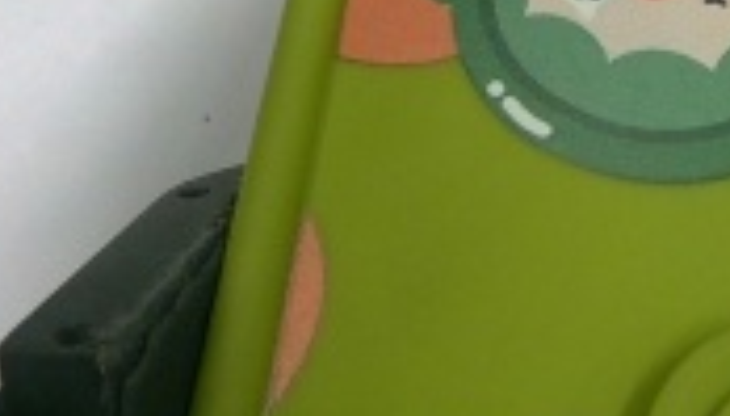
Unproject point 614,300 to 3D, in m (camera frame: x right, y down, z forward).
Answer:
(0.019, 0.007, 0.067)

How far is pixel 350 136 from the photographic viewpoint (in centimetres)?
7.7

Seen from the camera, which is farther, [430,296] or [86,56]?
[86,56]

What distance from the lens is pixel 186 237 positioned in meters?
0.076

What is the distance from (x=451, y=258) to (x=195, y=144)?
11.3 cm

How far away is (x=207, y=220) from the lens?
7.8 cm

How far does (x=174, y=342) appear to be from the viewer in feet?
0.228

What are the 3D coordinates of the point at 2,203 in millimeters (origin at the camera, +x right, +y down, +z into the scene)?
(-62, -1, 174)

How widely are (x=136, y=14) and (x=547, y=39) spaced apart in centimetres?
12.8

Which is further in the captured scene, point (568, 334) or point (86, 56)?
point (86, 56)

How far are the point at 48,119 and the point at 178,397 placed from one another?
12.2 centimetres

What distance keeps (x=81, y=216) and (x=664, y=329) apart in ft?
0.421

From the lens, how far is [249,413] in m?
0.070

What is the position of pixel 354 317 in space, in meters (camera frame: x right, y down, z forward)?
(0.000, 0.008, 0.071)

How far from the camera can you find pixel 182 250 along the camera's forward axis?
74 mm

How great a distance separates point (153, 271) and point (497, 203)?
0.026 m

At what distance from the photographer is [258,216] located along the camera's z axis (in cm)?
7.5

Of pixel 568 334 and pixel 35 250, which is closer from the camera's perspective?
pixel 568 334

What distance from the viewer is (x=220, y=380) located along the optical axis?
0.231ft

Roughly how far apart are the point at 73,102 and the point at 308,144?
116 mm

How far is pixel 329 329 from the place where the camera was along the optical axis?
71mm
